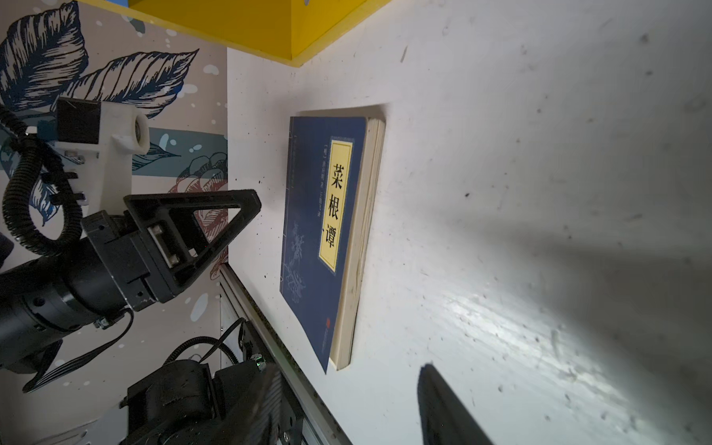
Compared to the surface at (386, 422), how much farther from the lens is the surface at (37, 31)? Roughly 19.1 centimeters farther from the camera.
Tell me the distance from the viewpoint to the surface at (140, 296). Looks like 17.0 centimeters.
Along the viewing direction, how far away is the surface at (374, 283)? Its depth is about 19.7 centimeters.
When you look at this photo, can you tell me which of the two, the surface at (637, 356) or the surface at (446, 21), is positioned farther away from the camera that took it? The surface at (446, 21), by depth.
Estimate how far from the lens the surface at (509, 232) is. The camera is 12.2 centimeters from the surface at (509, 232).
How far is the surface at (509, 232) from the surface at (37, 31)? The distance is about 65.7 centimeters.
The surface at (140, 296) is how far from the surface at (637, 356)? Best guess: 24.8 centimeters.
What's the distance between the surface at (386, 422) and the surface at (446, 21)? approx 24.0 centimeters
